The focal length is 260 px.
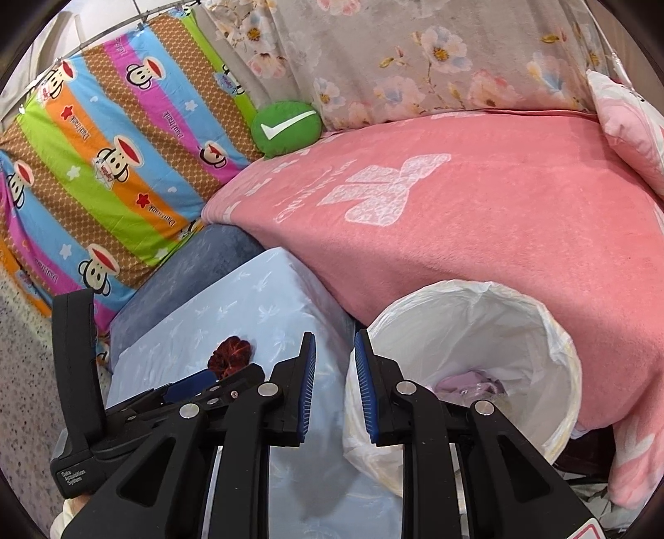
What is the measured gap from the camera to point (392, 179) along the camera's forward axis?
487mm

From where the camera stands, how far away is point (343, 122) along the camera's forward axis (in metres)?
1.02

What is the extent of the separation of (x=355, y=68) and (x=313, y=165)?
0.45 metres

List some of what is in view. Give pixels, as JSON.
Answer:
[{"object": "floral sheet", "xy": [436, 62]}, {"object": "white liner", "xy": [552, 344]}, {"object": "striped monkey sheet", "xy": [104, 166]}]

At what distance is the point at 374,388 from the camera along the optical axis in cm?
8.3

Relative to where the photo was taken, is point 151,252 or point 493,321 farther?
point 151,252

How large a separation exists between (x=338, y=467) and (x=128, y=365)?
66.1 centimetres

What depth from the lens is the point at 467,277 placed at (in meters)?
0.28

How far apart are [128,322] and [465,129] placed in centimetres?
123.1

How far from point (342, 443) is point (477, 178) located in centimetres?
44.3

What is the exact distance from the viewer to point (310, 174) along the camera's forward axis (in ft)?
2.42

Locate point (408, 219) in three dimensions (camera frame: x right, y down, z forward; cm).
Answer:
(11.2, -9.0, 37.0)

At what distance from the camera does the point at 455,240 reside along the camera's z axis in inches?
11.84

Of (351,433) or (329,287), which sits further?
(329,287)

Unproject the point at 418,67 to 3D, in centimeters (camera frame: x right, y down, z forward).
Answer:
(27.9, -69.7, 59.8)

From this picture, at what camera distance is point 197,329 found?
0.47 meters

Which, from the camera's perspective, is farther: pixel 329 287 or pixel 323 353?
pixel 329 287

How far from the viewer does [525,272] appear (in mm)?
225
